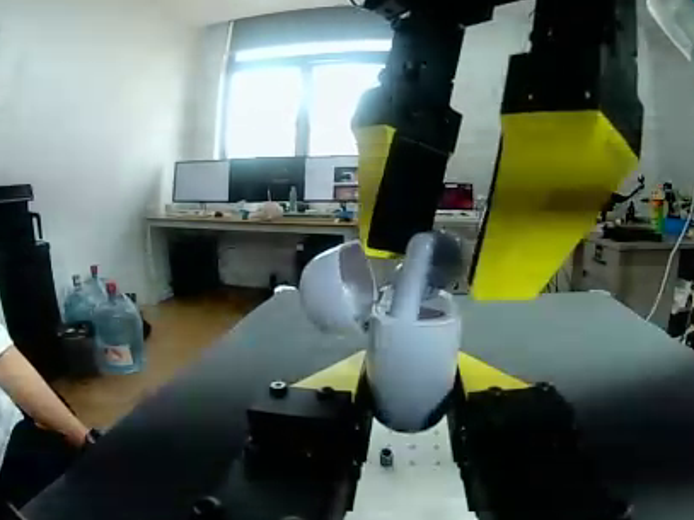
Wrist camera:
Compute the norm of the vector from the white earbud case at x=413, y=352 to the surface at x=321, y=77. Give it in mm.
about 3187mm
Which is farther from the spot the photo was taken from, the surface at x=321, y=77 or the surface at x=377, y=195?
the surface at x=321, y=77
What's the length of the vector from the surface at x=584, y=183 to the surface at x=336, y=7? Give it in mm.
about 3380mm
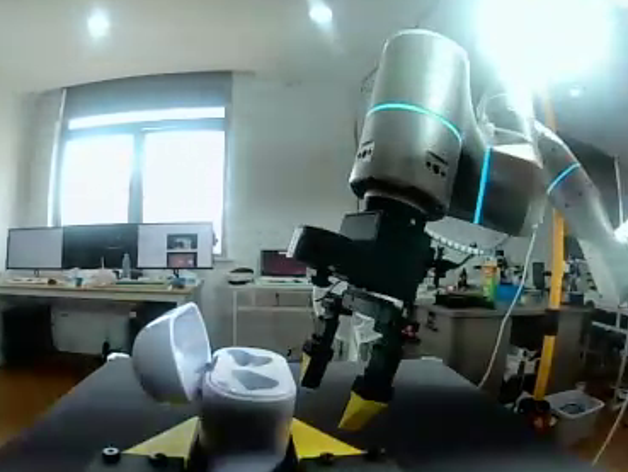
Compute the norm of the vector from the surface at x=152, y=184 to the case at x=234, y=406. Give it in mm.
about 3078mm
Which is farther from the spot the photo was taken from, the case at x=234, y=406 or the surface at x=152, y=184?
the surface at x=152, y=184
What's the length of the vector from the surface at x=261, y=162 to the surface at x=436, y=421? Give it in mm.
about 2668mm
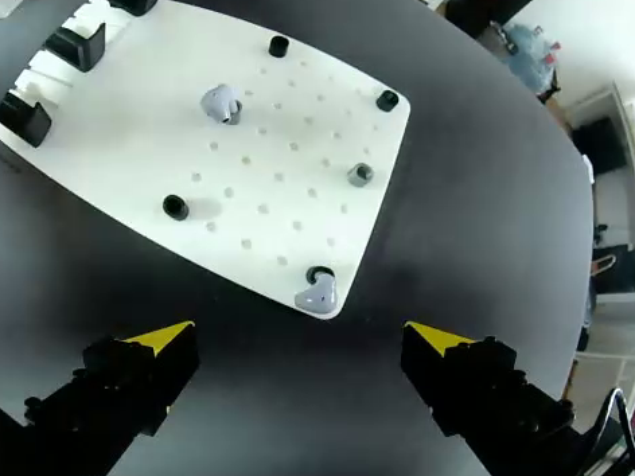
Compute the norm of the vector from the surface at x=193, y=348 to the earbud at x=318, y=293. Give it in mm.
about 55mm
Which is farther from the spot the photo was taken from, the earbud at x=318, y=293 or the surface at x=537, y=120?
the surface at x=537, y=120
What's the length of the vector from the surface at x=120, y=339 to the surface at x=320, y=472? Give it in mm.
about 149mm
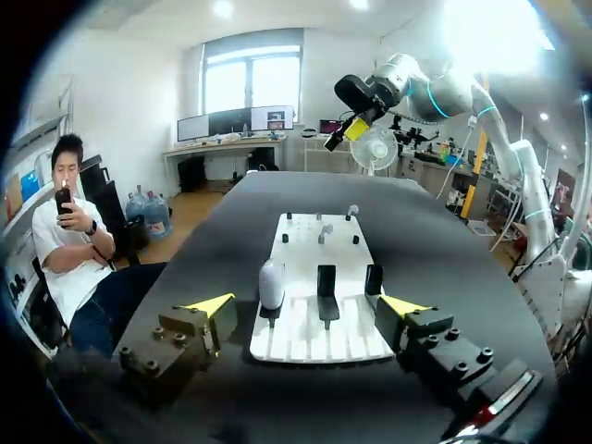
Compute the norm of the vector from the earbud case at x=270, y=286 to the surface at x=205, y=182. Give it in mm.
about 3305mm
Which is farther from the spot the photo was taken from, the earbud case at x=270, y=286 or the surface at x=205, y=182?
the surface at x=205, y=182
What's the length of the vector from the surface at x=315, y=174 to the surface at x=186, y=98? Give it in mm.
about 3137mm
